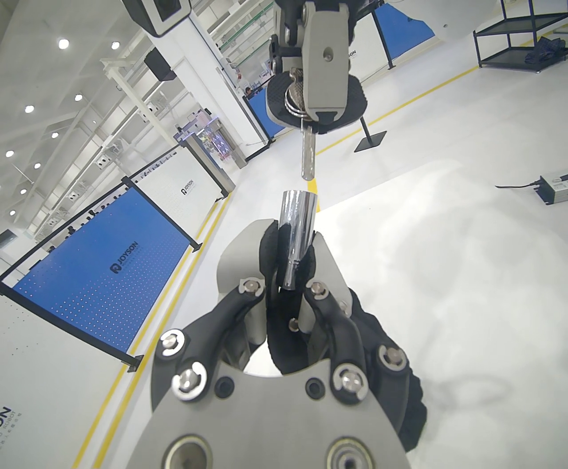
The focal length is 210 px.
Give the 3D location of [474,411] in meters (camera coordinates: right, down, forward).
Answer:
(0.221, 0.189, 0.205)

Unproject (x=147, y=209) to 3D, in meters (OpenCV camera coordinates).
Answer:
(-1.450, -0.328, 2.426)

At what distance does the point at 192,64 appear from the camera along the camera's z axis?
4.027 metres

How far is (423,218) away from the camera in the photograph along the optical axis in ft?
1.387

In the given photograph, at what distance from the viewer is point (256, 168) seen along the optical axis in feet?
14.079

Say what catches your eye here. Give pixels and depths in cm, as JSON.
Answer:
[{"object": "chrome lock barrel", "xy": [299, 226], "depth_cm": 10.3}]

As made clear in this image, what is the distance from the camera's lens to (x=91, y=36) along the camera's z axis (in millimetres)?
3779

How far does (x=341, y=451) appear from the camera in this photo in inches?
1.91

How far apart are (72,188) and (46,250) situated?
195.25 inches

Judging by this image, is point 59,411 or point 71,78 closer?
point 59,411

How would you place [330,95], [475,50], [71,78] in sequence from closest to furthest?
[330,95]
[475,50]
[71,78]

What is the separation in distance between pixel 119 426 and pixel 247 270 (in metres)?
2.070

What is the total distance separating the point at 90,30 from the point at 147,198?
438.0 centimetres

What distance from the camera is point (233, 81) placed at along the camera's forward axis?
4.444m

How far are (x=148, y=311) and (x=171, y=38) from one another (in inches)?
190.22

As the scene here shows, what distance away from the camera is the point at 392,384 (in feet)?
0.212

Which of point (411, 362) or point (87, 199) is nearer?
point (411, 362)

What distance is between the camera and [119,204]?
216.2cm
